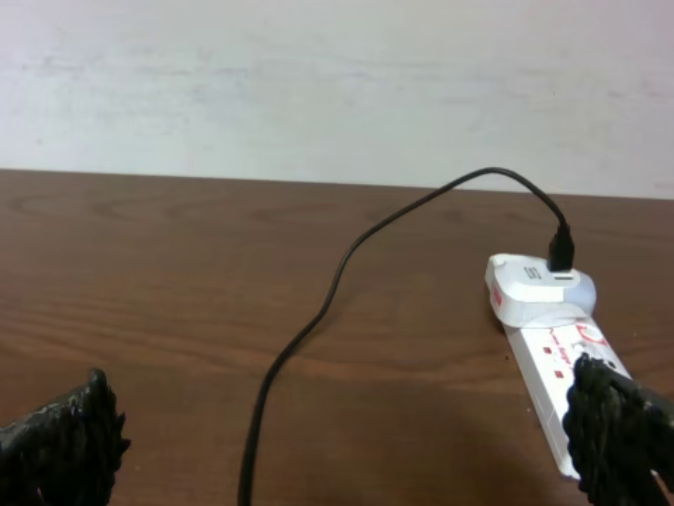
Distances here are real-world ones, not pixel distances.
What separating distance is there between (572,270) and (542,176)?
30.0 cm

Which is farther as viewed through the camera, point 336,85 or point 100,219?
point 336,85

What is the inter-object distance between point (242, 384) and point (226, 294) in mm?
108

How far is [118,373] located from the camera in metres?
0.323

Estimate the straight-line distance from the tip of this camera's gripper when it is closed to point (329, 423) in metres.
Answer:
0.208

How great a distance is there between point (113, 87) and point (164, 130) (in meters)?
0.079

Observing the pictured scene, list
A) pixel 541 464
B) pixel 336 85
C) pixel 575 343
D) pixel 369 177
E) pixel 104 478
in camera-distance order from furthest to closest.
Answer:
pixel 369 177
pixel 336 85
pixel 575 343
pixel 541 464
pixel 104 478

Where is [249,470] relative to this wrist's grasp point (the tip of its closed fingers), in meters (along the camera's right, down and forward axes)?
(-0.050, 0.091, 0.167)

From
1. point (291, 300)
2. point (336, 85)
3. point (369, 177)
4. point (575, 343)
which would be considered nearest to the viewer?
point (575, 343)

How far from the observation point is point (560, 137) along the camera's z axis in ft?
1.876

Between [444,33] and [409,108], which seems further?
[409,108]

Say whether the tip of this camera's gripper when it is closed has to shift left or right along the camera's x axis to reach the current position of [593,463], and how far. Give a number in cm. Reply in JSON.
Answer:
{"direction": "right", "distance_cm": 5.1}

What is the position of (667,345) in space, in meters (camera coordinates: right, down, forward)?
(0.258, 0.072, 0.356)

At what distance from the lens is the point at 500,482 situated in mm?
256

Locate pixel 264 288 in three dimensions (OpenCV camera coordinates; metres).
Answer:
(-0.065, 0.032, 0.411)

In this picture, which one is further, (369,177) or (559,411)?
(369,177)

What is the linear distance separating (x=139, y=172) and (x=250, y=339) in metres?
0.388

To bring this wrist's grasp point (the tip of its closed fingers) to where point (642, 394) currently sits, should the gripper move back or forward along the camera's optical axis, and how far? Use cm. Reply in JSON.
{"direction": "back", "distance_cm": 1.7}

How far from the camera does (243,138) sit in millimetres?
594

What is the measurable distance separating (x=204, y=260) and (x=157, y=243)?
65 millimetres

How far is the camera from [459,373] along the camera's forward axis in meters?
0.329

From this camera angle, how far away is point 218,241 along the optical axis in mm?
485

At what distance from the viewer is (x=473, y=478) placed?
0.259 meters

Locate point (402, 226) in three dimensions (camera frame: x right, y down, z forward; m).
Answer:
(0.073, -0.029, 0.516)

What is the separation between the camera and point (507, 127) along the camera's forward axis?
571 mm

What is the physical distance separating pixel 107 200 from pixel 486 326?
47.2 centimetres

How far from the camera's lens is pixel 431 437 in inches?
11.10
